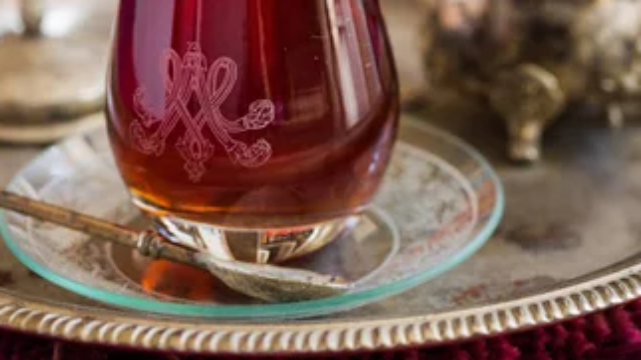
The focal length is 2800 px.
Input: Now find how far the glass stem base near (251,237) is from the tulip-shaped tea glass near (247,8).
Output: Approximately 1.8 inches
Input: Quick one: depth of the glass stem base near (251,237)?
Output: Approximately 21.8 inches
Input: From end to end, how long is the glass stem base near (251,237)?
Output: Approximately 1.5 inches
